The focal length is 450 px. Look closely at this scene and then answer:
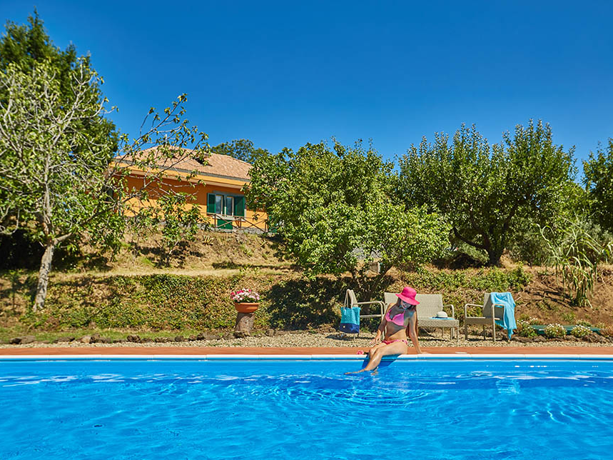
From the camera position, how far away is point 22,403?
6723 mm

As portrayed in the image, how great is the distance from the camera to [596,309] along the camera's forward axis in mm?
13709

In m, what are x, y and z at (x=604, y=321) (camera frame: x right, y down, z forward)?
(8.60, 2.63, 13.18)

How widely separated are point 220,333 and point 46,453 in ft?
23.0

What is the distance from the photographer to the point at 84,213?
13.1 metres

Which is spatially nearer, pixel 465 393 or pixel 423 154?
pixel 465 393

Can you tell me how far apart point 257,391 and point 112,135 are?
66.5ft

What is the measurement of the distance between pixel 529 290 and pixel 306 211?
7669mm

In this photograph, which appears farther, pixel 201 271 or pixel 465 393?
pixel 201 271

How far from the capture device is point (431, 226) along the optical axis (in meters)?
13.6

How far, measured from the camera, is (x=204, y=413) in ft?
21.0

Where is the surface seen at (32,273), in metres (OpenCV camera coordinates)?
(-8.95, 1.43, 14.54)

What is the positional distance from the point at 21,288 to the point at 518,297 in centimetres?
1532

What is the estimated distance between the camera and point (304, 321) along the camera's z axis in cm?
1385

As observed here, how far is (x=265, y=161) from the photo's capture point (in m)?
23.5

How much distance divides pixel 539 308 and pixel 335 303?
6.23 meters

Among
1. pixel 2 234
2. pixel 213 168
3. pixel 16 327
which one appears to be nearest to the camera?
pixel 16 327

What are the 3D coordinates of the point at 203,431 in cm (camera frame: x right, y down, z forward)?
(-131, 255, 568)

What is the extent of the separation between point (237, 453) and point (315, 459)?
89 centimetres

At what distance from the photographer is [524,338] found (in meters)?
11.3

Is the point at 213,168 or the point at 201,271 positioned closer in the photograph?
the point at 201,271

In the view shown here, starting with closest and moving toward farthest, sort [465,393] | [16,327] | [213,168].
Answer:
1. [465,393]
2. [16,327]
3. [213,168]

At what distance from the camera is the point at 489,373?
314 inches
